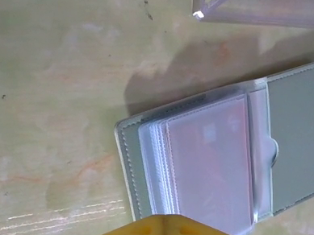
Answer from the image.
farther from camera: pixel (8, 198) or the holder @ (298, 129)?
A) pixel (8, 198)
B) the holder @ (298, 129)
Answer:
B
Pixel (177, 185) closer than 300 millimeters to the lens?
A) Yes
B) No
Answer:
A
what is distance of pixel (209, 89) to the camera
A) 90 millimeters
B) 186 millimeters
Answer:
B
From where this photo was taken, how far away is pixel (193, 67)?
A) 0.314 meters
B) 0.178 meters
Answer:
B
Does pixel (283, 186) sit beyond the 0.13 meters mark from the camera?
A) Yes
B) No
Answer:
A
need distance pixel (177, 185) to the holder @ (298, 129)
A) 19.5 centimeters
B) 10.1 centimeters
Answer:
B
